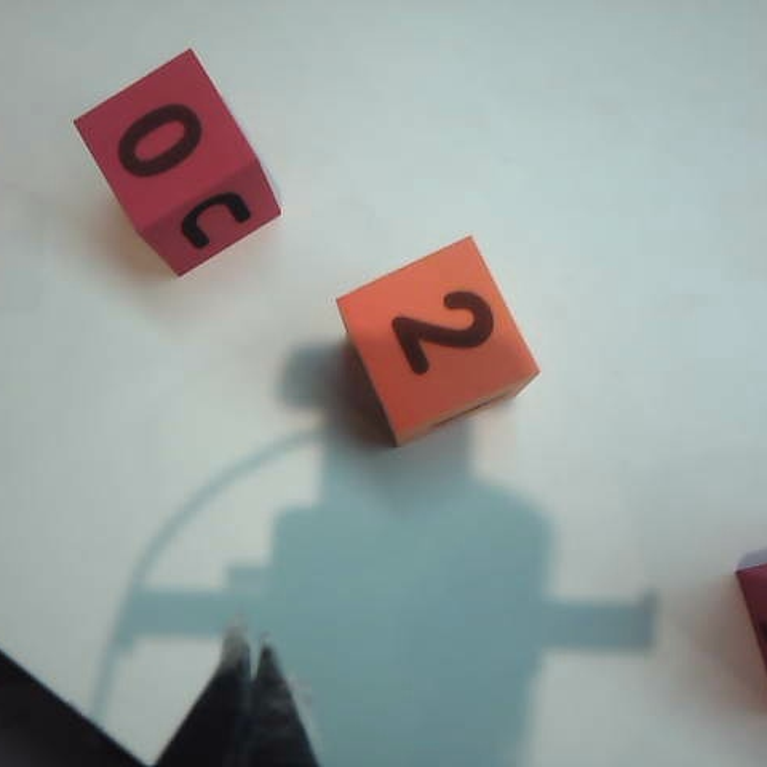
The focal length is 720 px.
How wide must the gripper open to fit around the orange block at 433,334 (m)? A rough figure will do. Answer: 0.05 m
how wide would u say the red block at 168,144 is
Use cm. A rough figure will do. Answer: 5 cm
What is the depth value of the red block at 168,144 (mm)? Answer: 261 mm
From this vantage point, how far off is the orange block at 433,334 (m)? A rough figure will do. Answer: 0.24 m
